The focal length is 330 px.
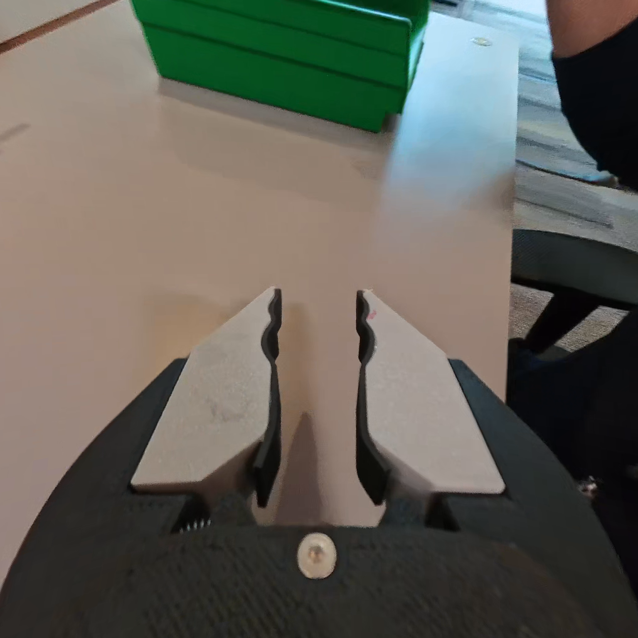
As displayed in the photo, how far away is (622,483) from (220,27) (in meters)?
0.50

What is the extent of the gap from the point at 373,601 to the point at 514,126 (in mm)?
522

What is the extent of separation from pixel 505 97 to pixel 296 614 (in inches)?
23.40

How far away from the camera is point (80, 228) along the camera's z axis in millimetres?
261

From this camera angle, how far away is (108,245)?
25.5 cm

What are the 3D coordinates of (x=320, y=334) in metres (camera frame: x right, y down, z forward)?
(0.001, 0.012, 0.234)

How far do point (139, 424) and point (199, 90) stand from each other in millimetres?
430

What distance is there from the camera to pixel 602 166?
0.37m

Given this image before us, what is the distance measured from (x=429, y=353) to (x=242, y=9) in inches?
14.75

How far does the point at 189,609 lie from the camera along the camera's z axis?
4.4cm

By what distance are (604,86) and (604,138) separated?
0.05 meters

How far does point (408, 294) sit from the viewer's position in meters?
0.26

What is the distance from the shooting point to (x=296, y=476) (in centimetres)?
18.5

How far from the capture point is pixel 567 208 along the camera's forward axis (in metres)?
1.62

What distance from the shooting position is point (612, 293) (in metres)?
0.38

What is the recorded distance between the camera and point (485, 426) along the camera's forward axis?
0.242 feet

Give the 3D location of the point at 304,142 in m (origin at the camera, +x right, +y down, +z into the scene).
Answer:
(-0.015, -0.184, 0.354)

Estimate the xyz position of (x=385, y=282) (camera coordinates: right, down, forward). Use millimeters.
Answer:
(52, -28, 265)
